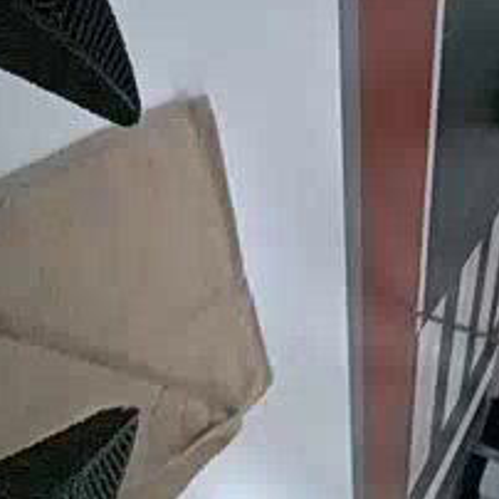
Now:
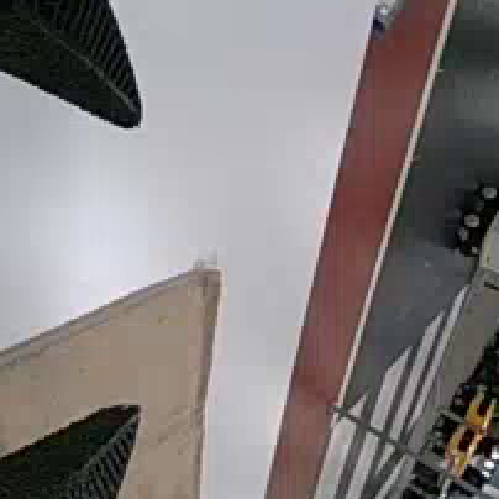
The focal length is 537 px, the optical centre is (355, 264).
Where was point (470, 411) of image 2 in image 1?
out of view
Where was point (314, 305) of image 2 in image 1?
[372, 212]
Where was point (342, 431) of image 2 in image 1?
[428, 333]
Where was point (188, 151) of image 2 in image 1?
out of view
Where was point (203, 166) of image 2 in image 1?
out of view
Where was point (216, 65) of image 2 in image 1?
out of view
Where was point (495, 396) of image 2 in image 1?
out of view
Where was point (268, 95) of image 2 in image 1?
out of view
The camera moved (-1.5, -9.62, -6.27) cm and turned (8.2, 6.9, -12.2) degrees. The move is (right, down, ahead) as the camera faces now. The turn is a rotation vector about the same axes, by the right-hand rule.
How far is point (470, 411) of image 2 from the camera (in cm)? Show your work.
Same point in image 1: out of view, so can't triangulate
Estimated depth ≈ 870.0 cm
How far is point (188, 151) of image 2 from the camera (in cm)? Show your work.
Same point in image 1: out of view, so can't triangulate
Estimated depth ≈ 38.0 cm
